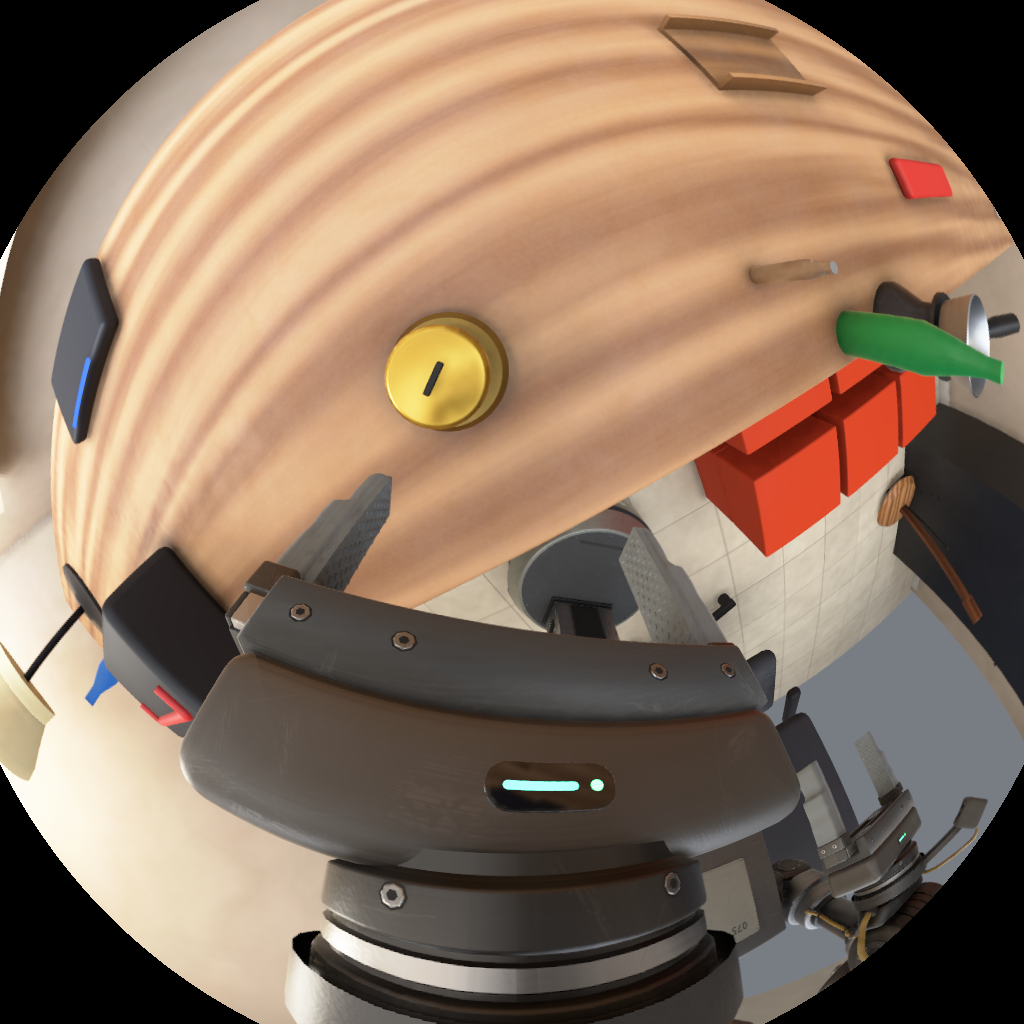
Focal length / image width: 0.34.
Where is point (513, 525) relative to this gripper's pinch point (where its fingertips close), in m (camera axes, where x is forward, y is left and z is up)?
(0.113, -0.001, -0.007)

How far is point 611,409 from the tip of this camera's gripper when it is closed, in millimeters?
124

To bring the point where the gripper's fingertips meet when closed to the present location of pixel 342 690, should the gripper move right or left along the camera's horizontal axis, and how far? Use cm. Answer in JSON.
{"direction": "left", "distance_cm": 2.6}

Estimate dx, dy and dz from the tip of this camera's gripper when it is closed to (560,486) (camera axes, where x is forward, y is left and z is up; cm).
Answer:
(9.8, -3.5, 2.3)

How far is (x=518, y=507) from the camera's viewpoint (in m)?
0.259

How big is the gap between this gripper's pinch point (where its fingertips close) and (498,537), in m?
0.120

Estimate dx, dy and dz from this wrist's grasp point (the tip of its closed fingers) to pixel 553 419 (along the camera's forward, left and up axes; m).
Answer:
(0.075, -0.028, 0.067)

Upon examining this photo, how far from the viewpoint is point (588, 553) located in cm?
105.9

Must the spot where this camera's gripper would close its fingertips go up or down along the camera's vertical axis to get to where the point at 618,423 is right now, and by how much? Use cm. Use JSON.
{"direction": "up", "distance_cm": 6.6}

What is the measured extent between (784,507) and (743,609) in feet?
3.586

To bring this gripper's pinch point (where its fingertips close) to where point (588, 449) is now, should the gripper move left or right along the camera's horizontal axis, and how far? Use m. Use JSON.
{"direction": "right", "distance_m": 0.054}

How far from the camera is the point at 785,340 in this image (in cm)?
18.9

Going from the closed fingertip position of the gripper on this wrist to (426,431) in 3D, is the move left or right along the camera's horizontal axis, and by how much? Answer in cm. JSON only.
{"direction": "left", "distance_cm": 6.0}

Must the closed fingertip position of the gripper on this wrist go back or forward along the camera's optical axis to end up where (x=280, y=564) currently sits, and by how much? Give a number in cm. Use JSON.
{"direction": "back", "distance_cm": 7.8}

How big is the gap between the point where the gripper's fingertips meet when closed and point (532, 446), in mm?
98

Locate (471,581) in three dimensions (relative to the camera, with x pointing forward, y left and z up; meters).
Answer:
(1.432, 0.172, -0.295)

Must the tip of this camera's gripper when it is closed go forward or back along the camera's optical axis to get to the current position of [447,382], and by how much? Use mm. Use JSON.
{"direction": "forward", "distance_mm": 21}

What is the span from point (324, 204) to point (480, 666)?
289mm

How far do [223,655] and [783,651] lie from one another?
292.0 cm

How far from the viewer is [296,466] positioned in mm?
240
